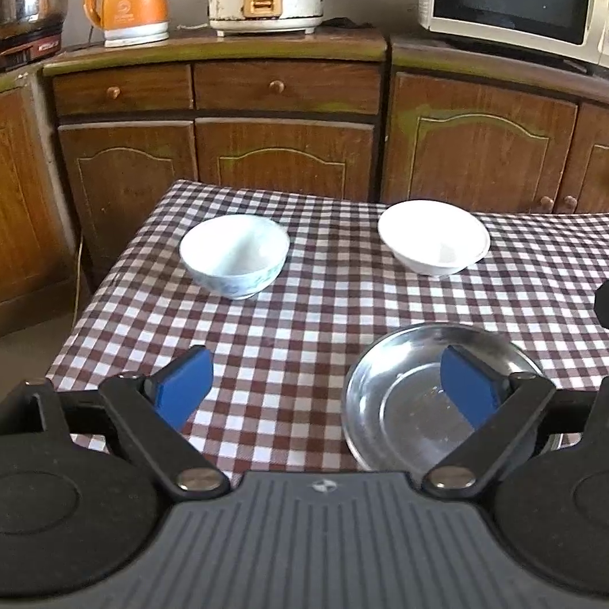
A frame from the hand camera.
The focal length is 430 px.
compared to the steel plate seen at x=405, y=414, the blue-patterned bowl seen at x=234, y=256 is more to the left in this shot.
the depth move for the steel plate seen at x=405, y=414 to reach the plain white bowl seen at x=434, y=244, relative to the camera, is farther
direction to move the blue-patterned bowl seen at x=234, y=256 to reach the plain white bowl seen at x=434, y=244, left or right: right
